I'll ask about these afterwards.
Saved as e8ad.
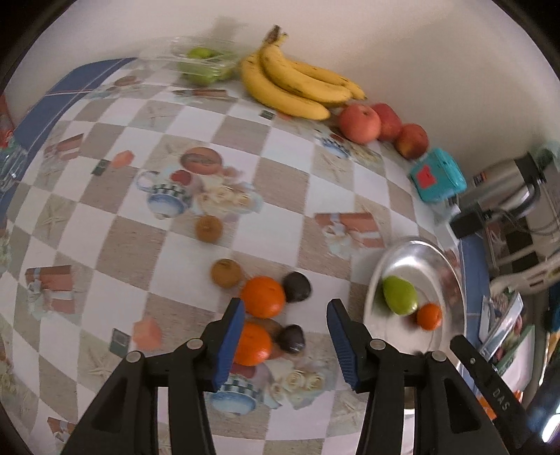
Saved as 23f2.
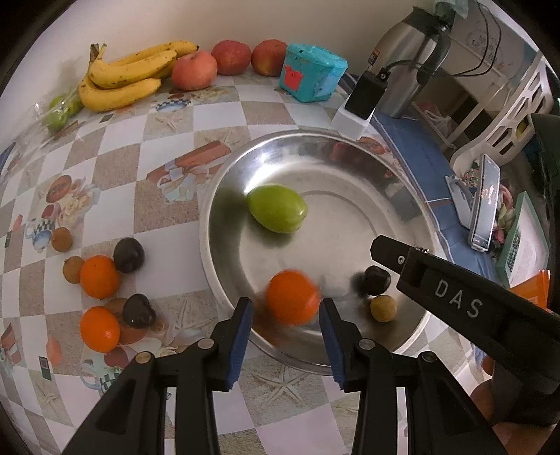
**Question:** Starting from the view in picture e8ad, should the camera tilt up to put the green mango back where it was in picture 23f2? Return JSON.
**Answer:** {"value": "no"}

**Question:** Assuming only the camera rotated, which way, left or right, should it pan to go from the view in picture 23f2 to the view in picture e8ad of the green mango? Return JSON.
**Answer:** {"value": "left"}

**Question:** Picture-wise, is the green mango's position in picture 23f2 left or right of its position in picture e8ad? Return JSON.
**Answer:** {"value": "left"}

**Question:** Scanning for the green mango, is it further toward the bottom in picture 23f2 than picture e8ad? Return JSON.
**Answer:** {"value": "no"}

